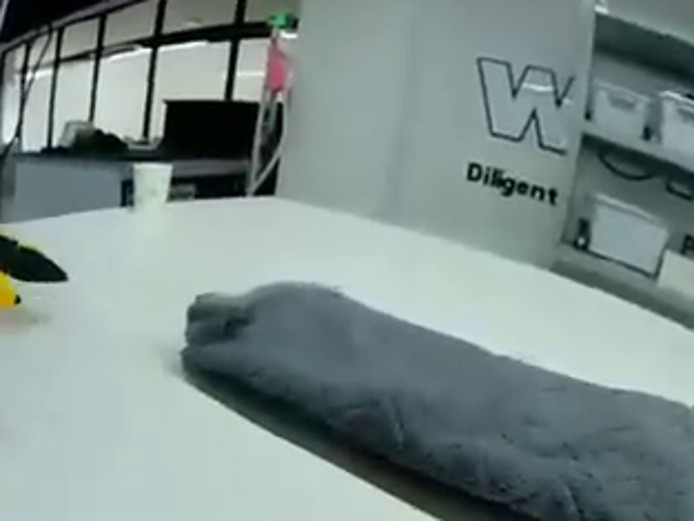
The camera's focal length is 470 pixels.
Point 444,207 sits 265.6 centimetres from the camera.
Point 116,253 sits 50.9 centimetres from the camera.
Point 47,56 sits 480.1 centimetres from the camera.
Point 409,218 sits 272.3 centimetres from the camera.
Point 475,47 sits 246.3 centimetres from the camera.
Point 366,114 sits 270.2 centimetres from the camera.
